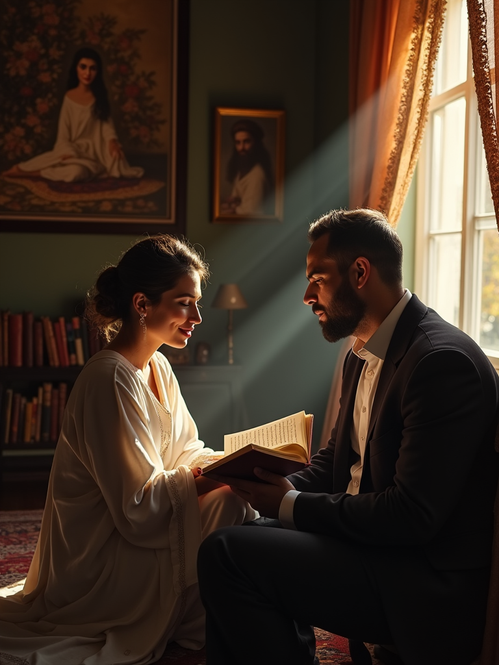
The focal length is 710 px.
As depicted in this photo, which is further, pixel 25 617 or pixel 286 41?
pixel 286 41

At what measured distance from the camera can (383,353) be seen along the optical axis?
2066mm

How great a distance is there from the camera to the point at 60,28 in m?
4.78

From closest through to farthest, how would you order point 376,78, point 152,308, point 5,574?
point 152,308
point 5,574
point 376,78

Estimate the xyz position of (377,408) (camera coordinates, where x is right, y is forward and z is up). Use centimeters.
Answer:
(35, 194, -21)

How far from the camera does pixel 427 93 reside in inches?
120

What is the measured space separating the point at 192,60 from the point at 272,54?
0.58 meters

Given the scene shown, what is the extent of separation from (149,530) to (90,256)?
3.10 m

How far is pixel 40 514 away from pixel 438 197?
2.75 metres

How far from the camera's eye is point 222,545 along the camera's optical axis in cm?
177

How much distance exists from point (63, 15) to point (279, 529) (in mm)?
4170

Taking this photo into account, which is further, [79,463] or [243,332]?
[243,332]

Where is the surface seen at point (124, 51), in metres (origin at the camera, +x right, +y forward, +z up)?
(-0.86, 4.89, 1.94)

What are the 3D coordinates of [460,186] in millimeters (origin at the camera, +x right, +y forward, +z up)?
(1010, 3393, 702)

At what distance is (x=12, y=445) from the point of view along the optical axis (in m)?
4.59

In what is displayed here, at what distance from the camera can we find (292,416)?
2.25 m

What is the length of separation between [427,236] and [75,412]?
2195mm

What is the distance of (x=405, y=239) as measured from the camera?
148 inches

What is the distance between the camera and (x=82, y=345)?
470 centimetres

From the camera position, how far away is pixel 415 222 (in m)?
3.76

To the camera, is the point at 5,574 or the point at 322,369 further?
the point at 322,369

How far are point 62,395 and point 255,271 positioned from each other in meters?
1.65

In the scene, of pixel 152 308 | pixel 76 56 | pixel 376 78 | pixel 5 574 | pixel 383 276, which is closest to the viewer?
pixel 383 276
